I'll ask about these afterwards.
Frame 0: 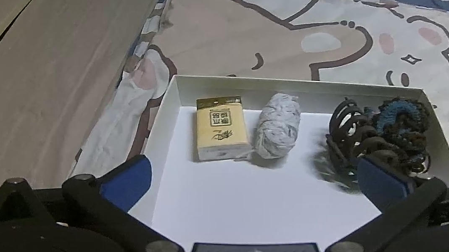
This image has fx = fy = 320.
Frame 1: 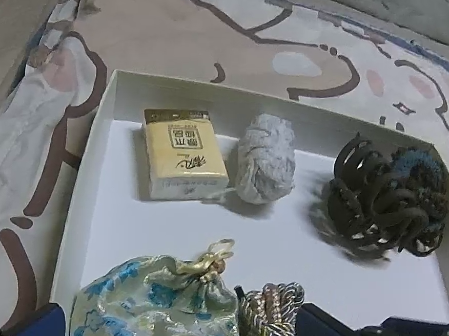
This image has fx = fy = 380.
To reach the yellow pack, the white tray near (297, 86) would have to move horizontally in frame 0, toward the left.
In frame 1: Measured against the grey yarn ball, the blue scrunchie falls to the right in the image.
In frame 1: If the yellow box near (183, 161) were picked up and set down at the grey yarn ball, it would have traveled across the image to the right.
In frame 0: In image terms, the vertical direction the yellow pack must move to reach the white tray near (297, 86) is up.
